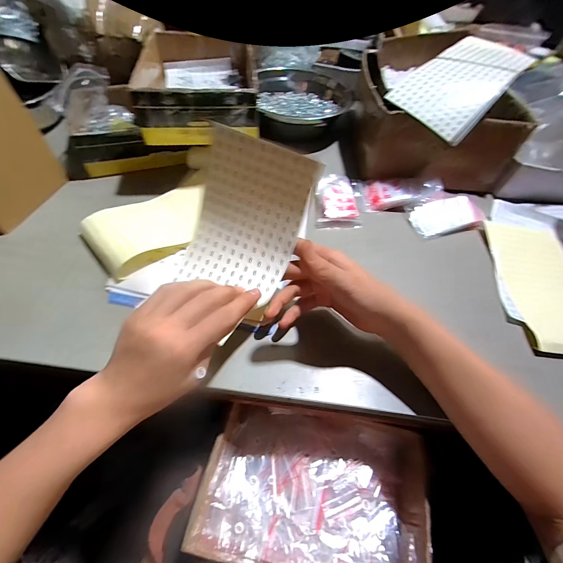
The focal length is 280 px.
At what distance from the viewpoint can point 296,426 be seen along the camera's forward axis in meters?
0.40

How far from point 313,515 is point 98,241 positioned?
435mm

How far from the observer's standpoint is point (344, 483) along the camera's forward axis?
0.35 metres

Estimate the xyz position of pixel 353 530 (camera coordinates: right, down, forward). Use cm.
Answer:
(8.5, 29.3, 32.7)

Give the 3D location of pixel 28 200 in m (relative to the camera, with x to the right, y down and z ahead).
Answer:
(-0.368, -0.117, 0.405)

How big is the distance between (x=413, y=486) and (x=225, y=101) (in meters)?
0.56

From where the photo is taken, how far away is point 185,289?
0.864ft

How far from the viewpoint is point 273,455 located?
0.37 m

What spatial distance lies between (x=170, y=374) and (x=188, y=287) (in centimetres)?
8.0

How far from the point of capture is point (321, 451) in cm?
37.2

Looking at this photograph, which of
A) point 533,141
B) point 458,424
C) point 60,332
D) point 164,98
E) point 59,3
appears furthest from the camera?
point 533,141

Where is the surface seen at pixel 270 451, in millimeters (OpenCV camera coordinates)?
(-15, 228, 373)

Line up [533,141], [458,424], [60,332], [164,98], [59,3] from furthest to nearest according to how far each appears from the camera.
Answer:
[533,141]
[59,3]
[164,98]
[60,332]
[458,424]

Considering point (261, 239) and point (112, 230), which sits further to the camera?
point (112, 230)

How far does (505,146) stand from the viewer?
19.46 inches

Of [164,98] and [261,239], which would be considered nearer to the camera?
[261,239]

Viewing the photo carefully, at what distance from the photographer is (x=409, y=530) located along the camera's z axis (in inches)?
12.83

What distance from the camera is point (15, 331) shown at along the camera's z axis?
31.2cm

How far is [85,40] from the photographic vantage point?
1.638 ft

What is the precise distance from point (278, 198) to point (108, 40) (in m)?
0.50

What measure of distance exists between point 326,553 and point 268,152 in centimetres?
44.8

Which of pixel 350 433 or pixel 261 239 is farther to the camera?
pixel 350 433

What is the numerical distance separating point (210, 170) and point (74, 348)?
0.25 metres
